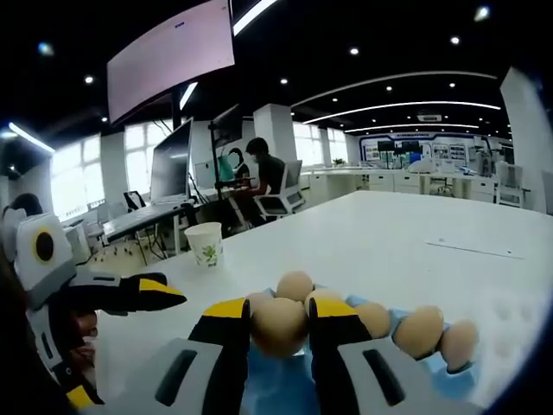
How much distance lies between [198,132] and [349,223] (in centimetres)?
484.9

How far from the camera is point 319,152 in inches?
235.71

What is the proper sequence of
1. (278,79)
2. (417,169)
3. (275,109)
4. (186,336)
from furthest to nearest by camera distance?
(275,109)
(278,79)
(417,169)
(186,336)

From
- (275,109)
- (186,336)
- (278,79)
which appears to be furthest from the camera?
(275,109)

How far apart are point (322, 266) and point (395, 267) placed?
12.9cm

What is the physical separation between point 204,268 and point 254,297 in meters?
0.190

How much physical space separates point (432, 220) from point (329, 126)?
246.12 inches

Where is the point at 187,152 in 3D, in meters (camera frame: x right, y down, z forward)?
(-0.264, -0.177, 0.453)

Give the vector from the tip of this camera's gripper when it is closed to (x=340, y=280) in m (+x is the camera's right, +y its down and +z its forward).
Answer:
(0.082, 0.045, 0.127)

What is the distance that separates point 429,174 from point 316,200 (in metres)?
2.040

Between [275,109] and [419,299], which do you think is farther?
[275,109]

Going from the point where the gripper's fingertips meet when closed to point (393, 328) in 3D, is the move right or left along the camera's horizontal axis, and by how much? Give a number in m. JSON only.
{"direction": "right", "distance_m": 0.084}

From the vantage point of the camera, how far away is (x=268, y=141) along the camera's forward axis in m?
4.130

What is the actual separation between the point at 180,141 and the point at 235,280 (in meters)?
0.455

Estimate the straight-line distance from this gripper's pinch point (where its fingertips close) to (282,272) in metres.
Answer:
0.179

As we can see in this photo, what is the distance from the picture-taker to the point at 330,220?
544mm

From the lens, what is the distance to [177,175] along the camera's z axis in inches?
18.86

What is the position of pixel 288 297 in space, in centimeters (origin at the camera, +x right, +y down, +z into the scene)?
(0.9, 8.9, 18.1)

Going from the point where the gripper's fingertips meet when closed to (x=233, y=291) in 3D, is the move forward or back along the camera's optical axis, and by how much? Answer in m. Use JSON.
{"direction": "forward", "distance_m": 0.131}

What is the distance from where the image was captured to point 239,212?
2066 millimetres

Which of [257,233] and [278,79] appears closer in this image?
[257,233]

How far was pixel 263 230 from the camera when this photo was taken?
0.533 metres

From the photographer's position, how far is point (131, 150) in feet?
10.042

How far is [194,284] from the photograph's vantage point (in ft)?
0.921

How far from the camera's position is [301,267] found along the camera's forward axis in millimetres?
309

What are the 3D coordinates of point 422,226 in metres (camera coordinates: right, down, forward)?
(0.377, 0.033, 0.374)

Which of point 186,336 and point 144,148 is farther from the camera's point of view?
point 144,148
